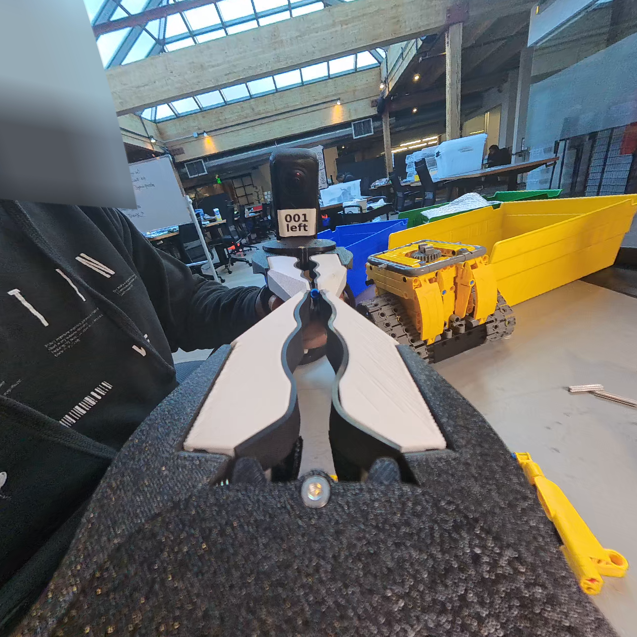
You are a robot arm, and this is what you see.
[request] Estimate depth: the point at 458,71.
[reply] about 429.3 centimeters
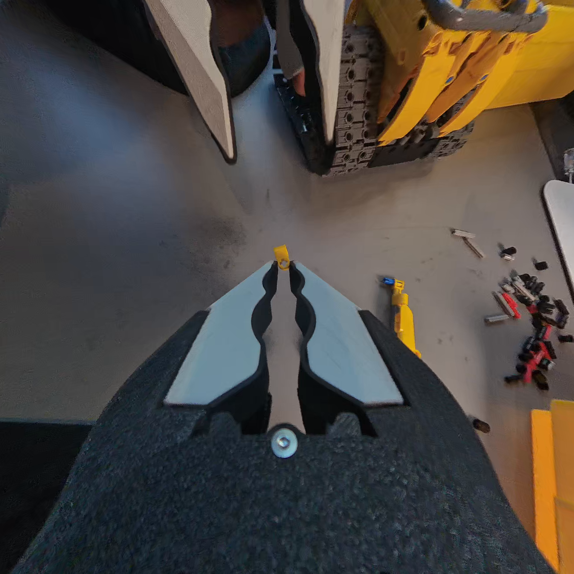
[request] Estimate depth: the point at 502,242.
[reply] about 25.1 centimeters
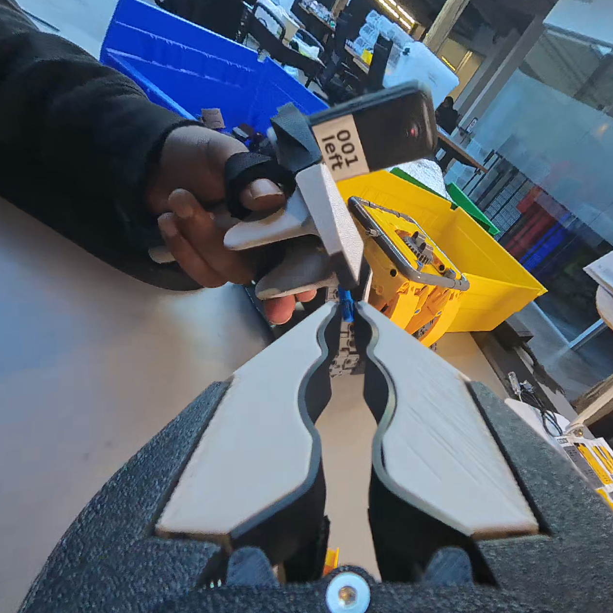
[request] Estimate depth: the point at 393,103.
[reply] about 25.1 centimeters
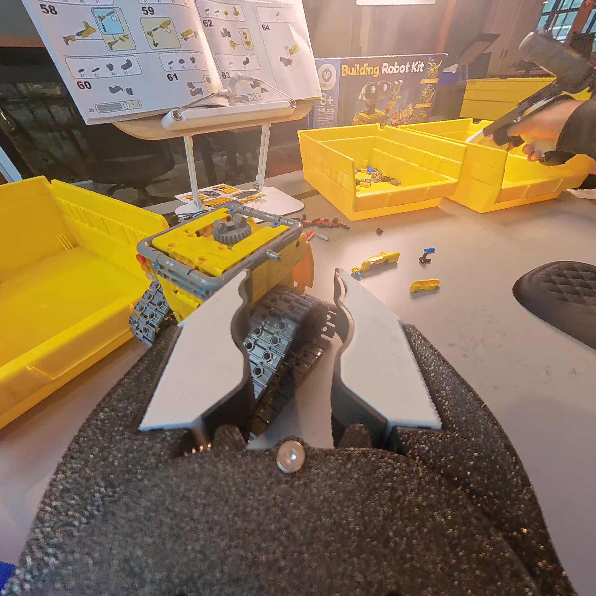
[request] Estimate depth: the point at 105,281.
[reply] about 33.2 centimeters
